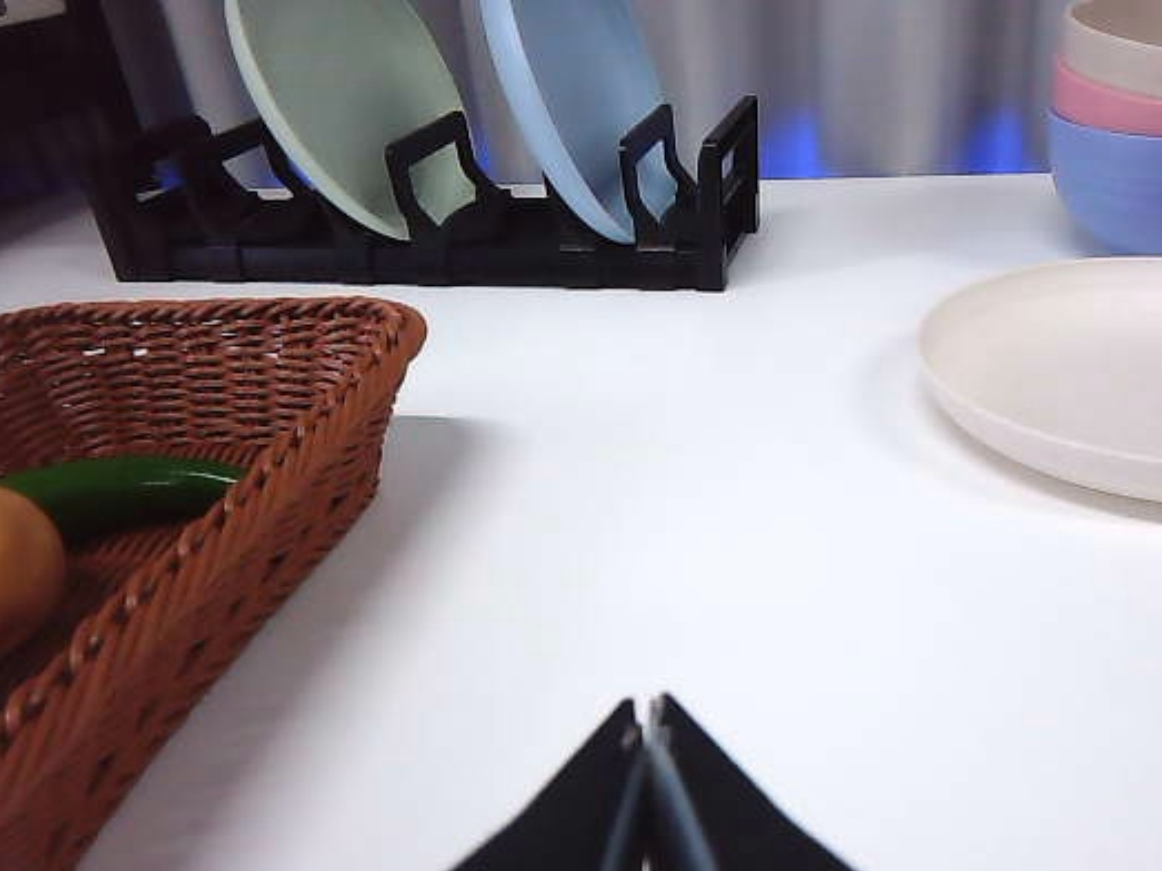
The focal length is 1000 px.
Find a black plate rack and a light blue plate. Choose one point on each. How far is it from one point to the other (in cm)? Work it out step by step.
Black plate rack: pixel (178, 221), depth ≈ 63.3 cm
Light blue plate: pixel (574, 65), depth ≈ 57.8 cm
Difference in the image plane ≈ 26.3 cm
Depth difference = 63.3 − 57.8 = 5.5 cm
Total distance = √(difference in the image plane² + depth difference²) = √(26.3² + 5.5²) = 26.9 cm
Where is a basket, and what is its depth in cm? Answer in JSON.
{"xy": [272, 387], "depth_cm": 39.8}
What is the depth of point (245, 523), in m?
0.269
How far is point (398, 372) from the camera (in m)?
0.355
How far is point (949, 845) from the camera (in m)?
0.236
